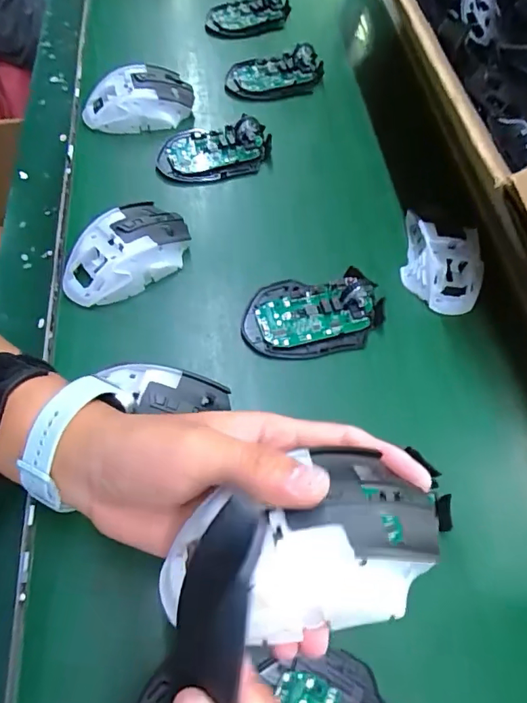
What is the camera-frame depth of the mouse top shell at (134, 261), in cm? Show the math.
Edges: (62, 288), (183, 218)
Physical span parallel to the image plane ≈ 11.8 cm
Span in pixels = √((183 − 62)² + (288 − 218)²) = 140 px
Focal length ≈ 480 px
Distance from the camera = focal length × physical span ÷ span in pixels = 480 × 11.8 ÷ 140 = 40.5 cm
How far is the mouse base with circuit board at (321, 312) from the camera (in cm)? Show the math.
Edges: (240, 329), (385, 300)
Physical span parallel to the image plane ≈ 12.0 cm
Span in pixels = √((385 − 240)² + (329 − 300)²) = 148 px
Distance from the camera = focal length × physical span ÷ span in pixels = 480 × 12.0 ÷ 148 = 38.9 cm
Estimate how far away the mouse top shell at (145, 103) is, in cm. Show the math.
Edges: (87, 99), (194, 99)
Physical span parallel to the image plane ≈ 11.2 cm
Span in pixels = 194 − 87 = 107 px
Distance from the camera = focal length × physical span ÷ span in pixels = 480 × 11.2 ÷ 107 = 50.2 cm
